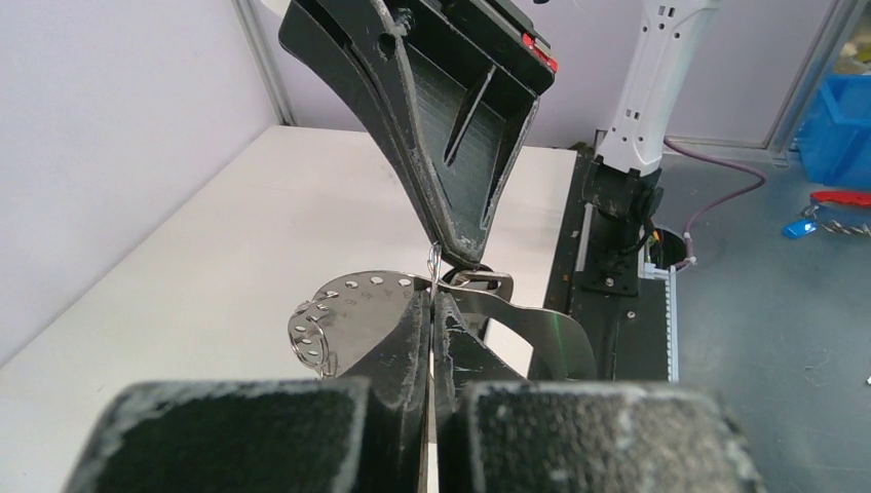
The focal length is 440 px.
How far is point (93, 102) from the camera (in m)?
0.680
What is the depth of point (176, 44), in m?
0.792
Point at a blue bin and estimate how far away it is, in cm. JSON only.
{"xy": [836, 128], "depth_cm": 62.7}
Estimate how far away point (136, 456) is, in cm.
3.1
